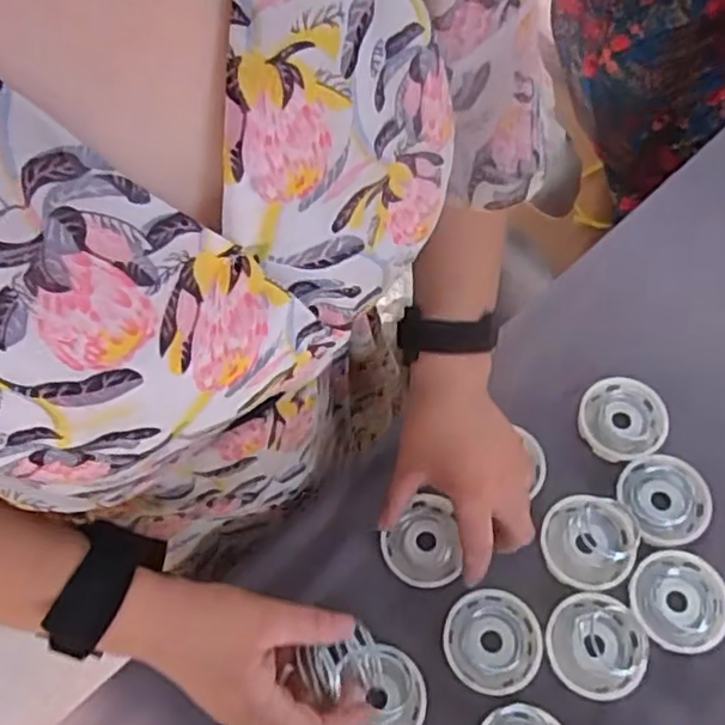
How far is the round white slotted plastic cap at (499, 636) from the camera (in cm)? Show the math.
Edges: (492, 588), (492, 697)
Actual size ~ 7.1 cm
Size in the image = 697 - 588 = 109 px
Focal length ~ 740 px
Depth = focal length * actual size / size in the image = 740 * 7.1 / 109 = 48.2 cm
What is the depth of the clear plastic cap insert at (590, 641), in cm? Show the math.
Edges: (597, 593), (597, 701)
Actual size ~ 7.0 cm
Size in the image = 701 - 593 = 108 px
Depth = focal length * actual size / size in the image = 740 * 7.0 / 108 = 48.0 cm
